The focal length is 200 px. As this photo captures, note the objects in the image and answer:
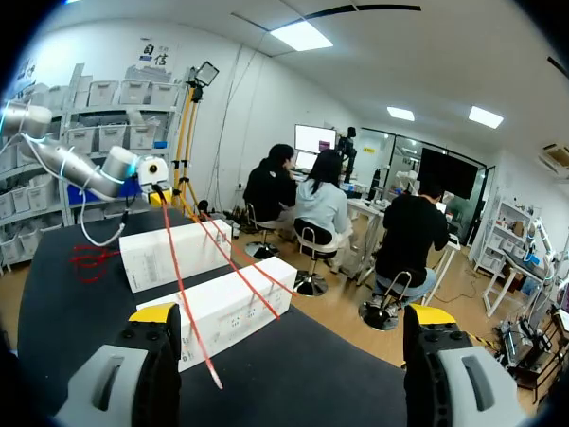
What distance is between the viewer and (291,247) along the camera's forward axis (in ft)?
7.766

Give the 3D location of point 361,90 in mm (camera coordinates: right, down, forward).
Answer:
(1481, -2459, 3199)

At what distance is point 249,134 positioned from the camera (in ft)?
9.452

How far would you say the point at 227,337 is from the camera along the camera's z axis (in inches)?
10.47

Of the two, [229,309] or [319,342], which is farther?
[319,342]

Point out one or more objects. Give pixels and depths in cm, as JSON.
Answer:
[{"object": "boxes", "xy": [227, 311], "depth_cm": 25.1}]

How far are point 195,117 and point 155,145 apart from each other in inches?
28.00

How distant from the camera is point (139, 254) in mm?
320

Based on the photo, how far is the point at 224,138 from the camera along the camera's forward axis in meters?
2.594

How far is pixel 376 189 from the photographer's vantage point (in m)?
4.387

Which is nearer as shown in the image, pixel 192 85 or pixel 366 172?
pixel 192 85

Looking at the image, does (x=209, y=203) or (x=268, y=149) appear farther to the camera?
(x=268, y=149)

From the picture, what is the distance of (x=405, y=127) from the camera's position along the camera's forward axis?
454.1 centimetres

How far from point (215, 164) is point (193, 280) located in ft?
8.112

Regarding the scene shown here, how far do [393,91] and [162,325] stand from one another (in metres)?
3.981

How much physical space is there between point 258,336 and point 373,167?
19.475 feet

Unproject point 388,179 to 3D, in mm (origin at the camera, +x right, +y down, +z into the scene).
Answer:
(3001, -1014, 5173)

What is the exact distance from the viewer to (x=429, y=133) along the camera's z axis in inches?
160.72
